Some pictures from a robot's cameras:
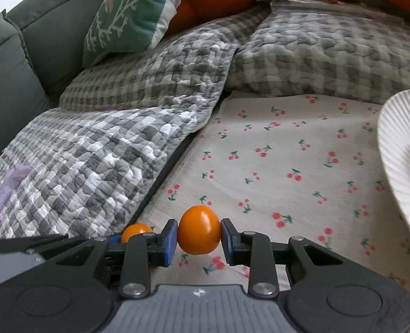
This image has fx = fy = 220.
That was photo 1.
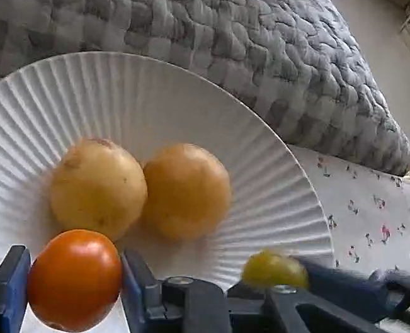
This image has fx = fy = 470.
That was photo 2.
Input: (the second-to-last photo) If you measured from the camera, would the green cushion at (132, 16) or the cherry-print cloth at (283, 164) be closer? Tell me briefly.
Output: Going with the cherry-print cloth.
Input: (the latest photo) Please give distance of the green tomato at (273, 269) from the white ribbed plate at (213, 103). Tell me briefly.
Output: It comes to 136 millimeters.
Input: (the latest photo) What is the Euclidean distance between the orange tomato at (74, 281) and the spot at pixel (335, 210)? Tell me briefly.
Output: Somewhere around 271 millimeters.
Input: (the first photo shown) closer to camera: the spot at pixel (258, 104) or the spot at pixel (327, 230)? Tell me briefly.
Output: That would be the spot at pixel (327, 230).
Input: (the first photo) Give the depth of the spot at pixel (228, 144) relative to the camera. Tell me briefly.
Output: It's 241 millimeters away.
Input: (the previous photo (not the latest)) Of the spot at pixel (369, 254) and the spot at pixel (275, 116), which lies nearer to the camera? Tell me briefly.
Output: Pretty sure it's the spot at pixel (369, 254).
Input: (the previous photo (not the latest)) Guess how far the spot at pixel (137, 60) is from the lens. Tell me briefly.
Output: The depth is 358 millimeters.
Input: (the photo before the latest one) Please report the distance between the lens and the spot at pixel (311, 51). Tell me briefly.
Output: Looks like 214 millimeters.
